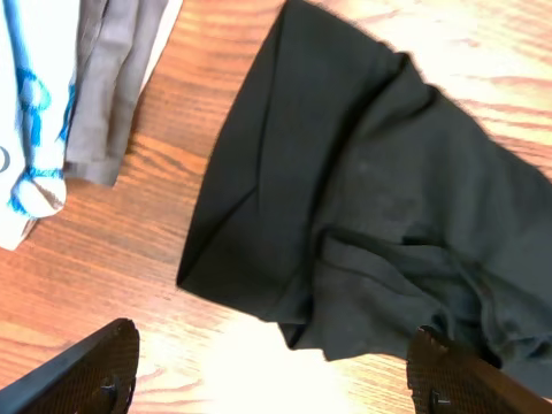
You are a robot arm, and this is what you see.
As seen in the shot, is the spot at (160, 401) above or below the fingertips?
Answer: below
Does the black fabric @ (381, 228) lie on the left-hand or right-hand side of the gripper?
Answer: right
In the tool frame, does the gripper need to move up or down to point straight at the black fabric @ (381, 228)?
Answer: down
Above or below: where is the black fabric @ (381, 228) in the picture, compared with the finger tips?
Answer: above
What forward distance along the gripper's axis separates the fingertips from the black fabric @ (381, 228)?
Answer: 13.1 cm
